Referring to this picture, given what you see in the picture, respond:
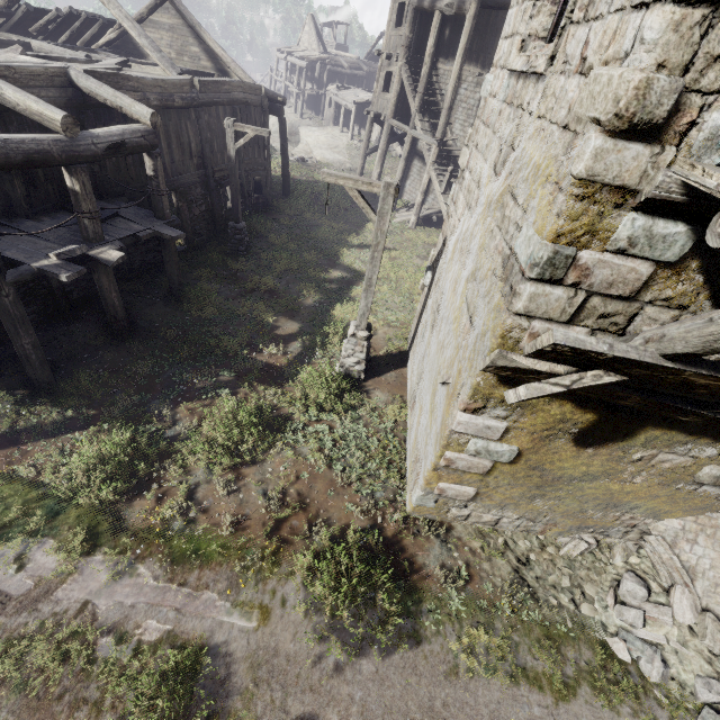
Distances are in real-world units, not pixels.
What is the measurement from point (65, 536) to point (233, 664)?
3.59 m

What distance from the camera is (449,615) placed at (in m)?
5.78

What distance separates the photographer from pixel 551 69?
4062 millimetres

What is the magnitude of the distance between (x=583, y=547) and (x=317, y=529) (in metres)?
4.89

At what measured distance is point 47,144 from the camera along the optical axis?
23.8 feet

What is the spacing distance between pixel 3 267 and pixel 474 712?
36.6ft

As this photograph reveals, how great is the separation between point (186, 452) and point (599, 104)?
8.22 meters

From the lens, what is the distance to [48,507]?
640 cm

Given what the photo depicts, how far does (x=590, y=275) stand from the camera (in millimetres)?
3549

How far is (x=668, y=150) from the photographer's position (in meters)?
2.85

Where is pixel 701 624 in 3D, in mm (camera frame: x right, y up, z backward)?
(5331, -4137, -5621)

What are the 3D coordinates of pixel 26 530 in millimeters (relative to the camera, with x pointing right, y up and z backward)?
(-5599, -2861, -6043)

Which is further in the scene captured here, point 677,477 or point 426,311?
point 426,311

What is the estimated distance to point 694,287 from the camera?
11.6 feet

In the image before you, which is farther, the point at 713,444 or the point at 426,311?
the point at 426,311

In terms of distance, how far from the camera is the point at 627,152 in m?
2.89

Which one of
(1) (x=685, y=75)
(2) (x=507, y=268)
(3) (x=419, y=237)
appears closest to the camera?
(1) (x=685, y=75)

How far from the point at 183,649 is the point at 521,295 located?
21.2 ft

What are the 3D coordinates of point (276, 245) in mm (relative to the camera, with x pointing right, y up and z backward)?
(-3820, 5204, -16406)

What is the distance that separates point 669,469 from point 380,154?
872 inches

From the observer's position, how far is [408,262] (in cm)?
1706

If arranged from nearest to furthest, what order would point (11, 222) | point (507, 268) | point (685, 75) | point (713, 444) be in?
point (685, 75), point (507, 268), point (713, 444), point (11, 222)

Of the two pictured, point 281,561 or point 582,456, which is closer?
point 582,456
